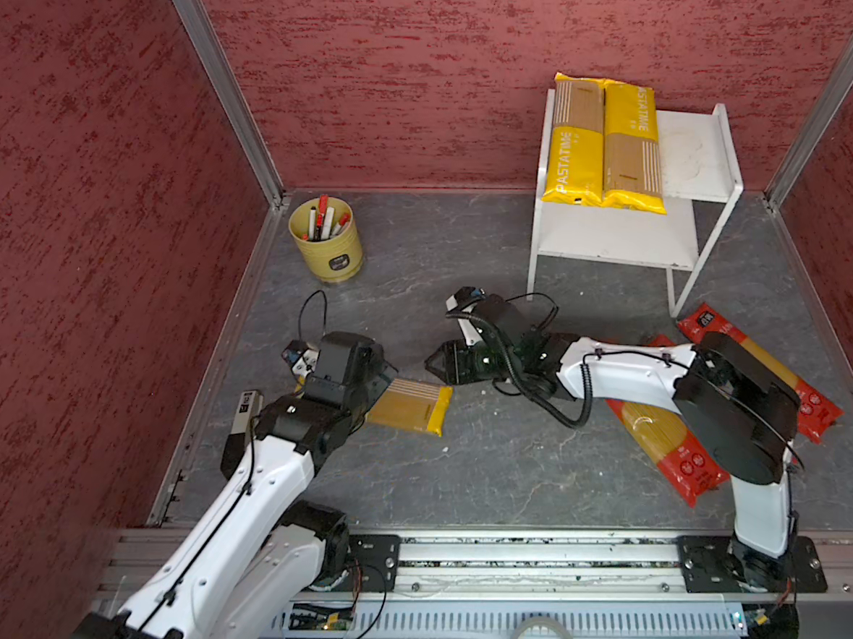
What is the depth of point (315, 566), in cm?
62.6
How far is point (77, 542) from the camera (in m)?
0.695
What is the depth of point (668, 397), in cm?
52.7
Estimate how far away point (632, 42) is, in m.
0.961
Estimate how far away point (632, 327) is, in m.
1.014
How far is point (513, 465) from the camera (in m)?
0.848
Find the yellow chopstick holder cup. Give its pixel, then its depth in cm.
(325, 230), 102.2 cm
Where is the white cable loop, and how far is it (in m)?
(546, 621), 0.714 m
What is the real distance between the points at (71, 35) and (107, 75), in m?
0.068
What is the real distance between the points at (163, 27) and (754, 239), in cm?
121.2
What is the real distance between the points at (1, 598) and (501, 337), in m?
0.635
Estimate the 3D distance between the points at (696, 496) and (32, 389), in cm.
90.1
